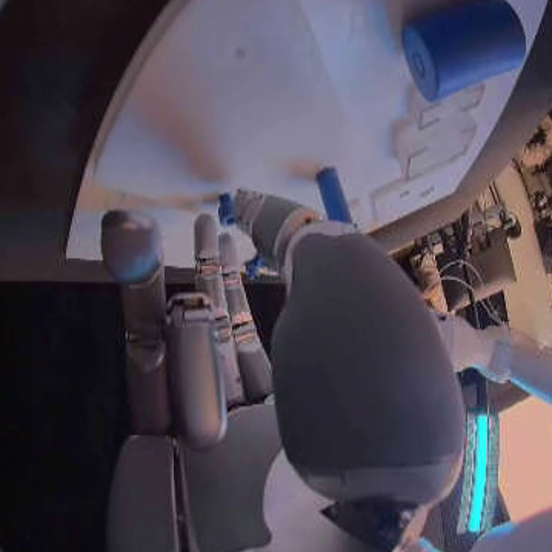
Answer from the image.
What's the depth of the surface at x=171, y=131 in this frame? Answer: I'd say 85mm.
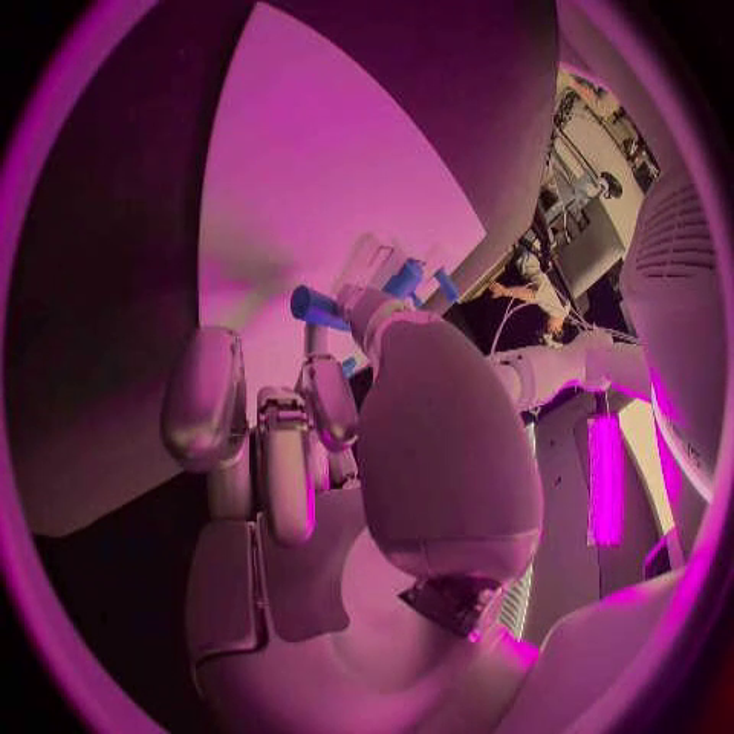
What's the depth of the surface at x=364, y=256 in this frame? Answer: I'd say 147mm.
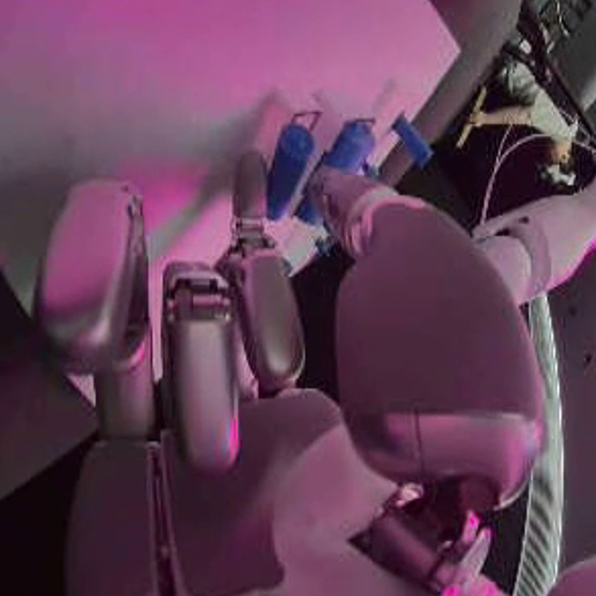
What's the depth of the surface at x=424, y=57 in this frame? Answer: I'd say 173mm.
